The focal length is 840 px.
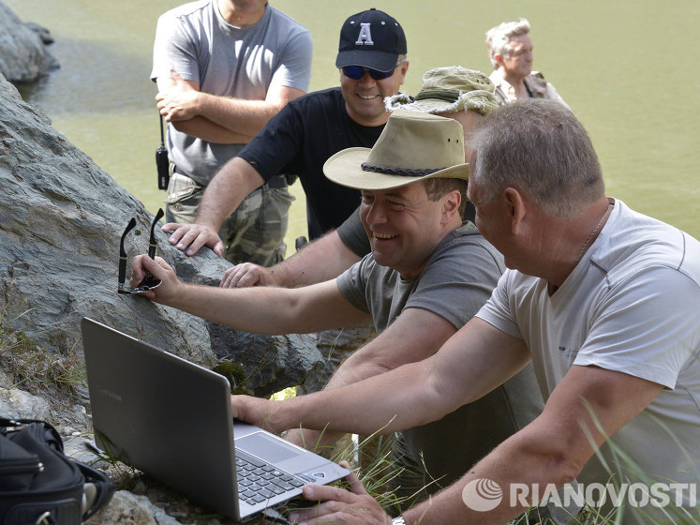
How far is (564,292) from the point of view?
5.94 ft

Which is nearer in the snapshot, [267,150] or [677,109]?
[267,150]

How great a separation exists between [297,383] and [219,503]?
1.67 meters

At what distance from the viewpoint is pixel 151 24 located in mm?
13208

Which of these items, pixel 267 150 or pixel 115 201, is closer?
pixel 115 201

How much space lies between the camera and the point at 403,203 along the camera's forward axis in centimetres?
242

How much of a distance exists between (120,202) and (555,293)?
5.79ft

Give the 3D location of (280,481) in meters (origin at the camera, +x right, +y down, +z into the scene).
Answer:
(-0.14, 0.43, 1.64)

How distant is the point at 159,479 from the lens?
1689mm

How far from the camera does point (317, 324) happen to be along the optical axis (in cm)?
279

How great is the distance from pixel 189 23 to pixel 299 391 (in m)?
1.97

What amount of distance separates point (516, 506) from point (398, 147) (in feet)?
3.82

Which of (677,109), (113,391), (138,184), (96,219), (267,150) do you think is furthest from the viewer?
(677,109)

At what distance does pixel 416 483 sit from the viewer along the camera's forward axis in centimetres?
247

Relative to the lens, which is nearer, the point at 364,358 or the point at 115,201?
the point at 364,358

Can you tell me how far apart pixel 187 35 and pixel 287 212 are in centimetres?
102

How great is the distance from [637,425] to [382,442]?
1088 millimetres

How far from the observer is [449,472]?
7.73 feet

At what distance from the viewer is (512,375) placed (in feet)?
6.88

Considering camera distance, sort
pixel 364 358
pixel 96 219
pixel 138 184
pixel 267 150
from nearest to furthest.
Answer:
pixel 364 358 < pixel 96 219 < pixel 267 150 < pixel 138 184

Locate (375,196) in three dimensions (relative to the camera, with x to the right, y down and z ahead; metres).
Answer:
(0.07, -0.20, 2.49)

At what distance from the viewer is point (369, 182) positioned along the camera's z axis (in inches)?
96.6

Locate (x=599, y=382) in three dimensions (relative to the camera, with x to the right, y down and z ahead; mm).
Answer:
(462, 223, 1559)
